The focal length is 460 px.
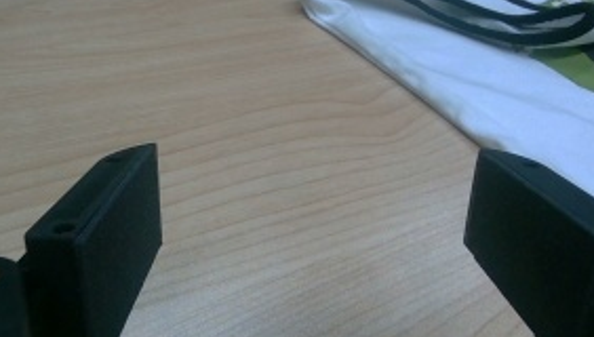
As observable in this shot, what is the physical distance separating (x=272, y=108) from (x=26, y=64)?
0.452 feet

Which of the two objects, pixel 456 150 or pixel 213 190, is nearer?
pixel 213 190

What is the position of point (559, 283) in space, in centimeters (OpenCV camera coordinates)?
(4.2, 1.8, 7.7)

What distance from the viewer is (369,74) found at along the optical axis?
0.785 feet

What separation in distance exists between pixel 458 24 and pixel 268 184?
0.556ft

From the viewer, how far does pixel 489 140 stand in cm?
19.9

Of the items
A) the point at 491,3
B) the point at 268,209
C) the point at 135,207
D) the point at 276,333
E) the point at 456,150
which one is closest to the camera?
the point at 135,207

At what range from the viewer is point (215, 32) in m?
0.267

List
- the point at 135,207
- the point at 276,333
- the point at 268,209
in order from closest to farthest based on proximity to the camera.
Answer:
the point at 135,207 < the point at 276,333 < the point at 268,209

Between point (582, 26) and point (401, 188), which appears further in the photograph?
point (582, 26)

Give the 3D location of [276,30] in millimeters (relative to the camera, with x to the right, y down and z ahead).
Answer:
(-12, -83, 271)

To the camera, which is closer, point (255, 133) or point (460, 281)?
point (460, 281)

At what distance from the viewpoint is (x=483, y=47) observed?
26.3cm

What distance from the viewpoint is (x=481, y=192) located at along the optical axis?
99 millimetres

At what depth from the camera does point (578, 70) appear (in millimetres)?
248

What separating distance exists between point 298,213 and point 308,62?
0.356 ft

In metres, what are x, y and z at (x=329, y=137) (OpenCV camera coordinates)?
(0.014, -0.013, 0.199)

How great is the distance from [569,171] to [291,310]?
12.6cm

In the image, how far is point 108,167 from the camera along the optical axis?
85mm

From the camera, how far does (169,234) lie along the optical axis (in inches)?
6.18

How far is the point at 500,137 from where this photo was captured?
19.8 centimetres

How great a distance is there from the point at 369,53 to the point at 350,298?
148mm
